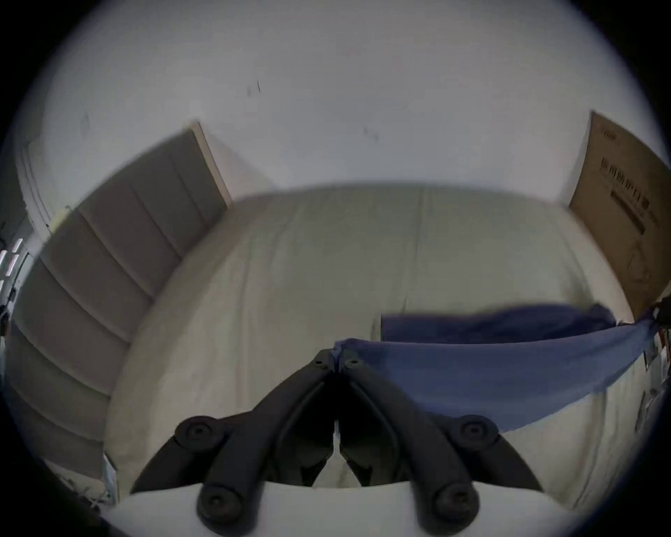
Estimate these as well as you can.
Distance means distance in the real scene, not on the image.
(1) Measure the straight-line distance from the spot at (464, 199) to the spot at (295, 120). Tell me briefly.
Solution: 53.4 cm
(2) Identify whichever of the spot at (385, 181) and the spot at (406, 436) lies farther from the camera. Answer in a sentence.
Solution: The spot at (385, 181) lies farther out.
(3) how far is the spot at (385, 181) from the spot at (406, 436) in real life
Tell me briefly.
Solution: 59.5 cm or so.
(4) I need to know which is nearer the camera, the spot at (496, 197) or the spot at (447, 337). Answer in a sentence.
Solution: The nearer one is the spot at (447, 337).
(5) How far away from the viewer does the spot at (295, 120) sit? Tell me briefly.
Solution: 48.2 cm.
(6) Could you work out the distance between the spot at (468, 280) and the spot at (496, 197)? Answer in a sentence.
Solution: It's about 36.4 cm.
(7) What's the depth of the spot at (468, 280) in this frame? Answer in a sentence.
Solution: The spot at (468, 280) sits about 27.6 cm away.
